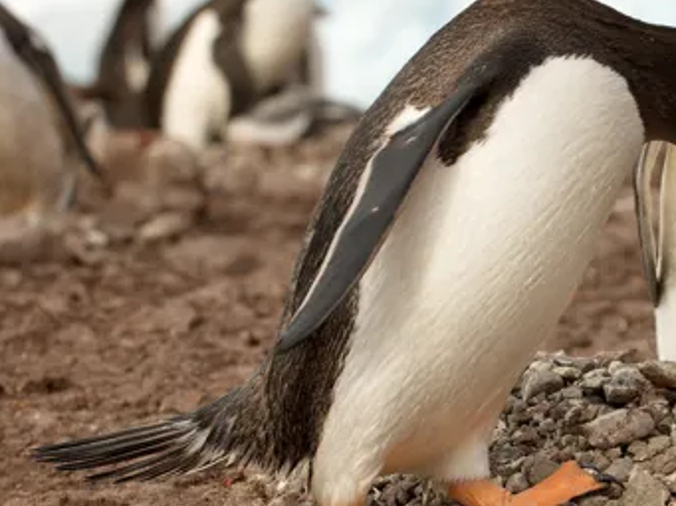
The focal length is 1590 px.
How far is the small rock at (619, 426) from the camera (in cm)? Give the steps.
Opposite edges: (586, 438), (655, 421)
Actual size ≈ 15.7 cm
Apparent size = √((655 - 586)² + (438 - 421)²) = 71 px
Distance = focal length · actual size / apparent size = 1590 · 15.7 / 71 = 351.6 cm
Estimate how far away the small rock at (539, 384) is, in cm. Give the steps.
Opposite edges: (519, 392), (563, 379)
Actual size ≈ 11.2 cm
Apparent size = √((563 - 519)² + (392 - 379)²) = 46 px
Distance = focal length · actual size / apparent size = 1590 · 11.2 / 46 = 387.1 cm
